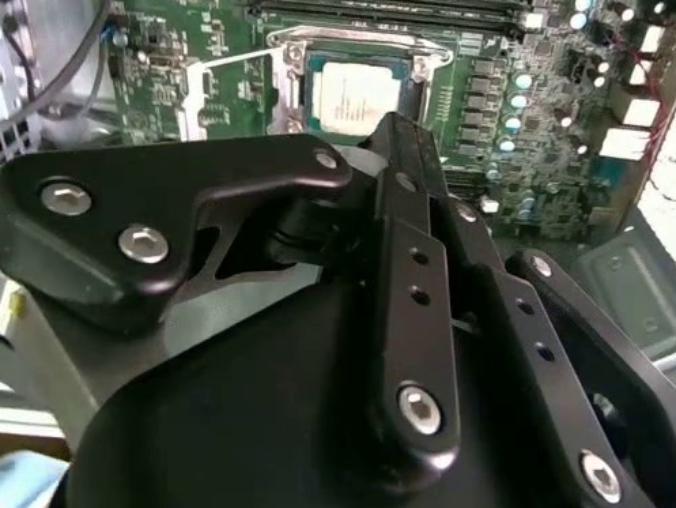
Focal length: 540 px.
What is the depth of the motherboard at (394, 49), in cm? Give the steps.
Actual span: about 30.3 cm
Edges: (112, 48), (667, 51)
Apparent span = sqrt((667 - 112)^2 + (51 - 48)^2) = 555 px
Distance from the camera = focal length * actual span / apparent span = 540 * 30.3 / 555 = 29.5 cm
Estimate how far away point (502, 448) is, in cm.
7.4
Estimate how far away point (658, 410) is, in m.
0.091
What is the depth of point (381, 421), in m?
0.061
